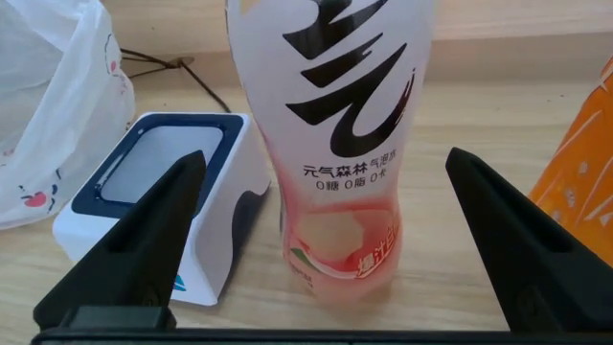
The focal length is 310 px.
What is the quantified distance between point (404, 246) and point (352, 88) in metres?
0.156

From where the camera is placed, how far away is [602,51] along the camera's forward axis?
0.352 metres

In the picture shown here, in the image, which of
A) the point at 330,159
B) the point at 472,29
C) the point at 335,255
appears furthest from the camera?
the point at 472,29

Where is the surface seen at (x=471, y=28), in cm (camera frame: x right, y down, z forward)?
(22.7, -19.5, 41.6)

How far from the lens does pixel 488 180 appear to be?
0.100 metres

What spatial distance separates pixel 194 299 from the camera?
18.6 centimetres

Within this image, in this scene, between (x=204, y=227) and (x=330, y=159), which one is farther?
(x=204, y=227)

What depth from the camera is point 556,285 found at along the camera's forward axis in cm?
6.9

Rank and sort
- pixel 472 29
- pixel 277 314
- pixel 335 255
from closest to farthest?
pixel 335 255 < pixel 277 314 < pixel 472 29

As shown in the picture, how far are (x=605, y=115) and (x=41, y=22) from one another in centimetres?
48.4

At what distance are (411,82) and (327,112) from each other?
0.091ft

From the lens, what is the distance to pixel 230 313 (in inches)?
7.58

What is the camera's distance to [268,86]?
9.2 centimetres

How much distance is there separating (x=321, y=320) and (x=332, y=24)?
6.44 inches

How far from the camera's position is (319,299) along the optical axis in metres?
0.193

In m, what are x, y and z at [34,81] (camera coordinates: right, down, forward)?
(-0.378, -0.128, 0.437)

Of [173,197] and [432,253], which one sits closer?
[173,197]

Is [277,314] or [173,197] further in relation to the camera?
[277,314]

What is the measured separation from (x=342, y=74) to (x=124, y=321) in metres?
0.076

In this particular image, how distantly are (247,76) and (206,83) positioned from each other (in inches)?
15.19

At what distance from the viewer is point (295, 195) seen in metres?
0.126

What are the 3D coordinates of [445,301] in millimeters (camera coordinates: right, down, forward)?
(85, 77, 184)

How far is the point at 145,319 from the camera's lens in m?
0.061
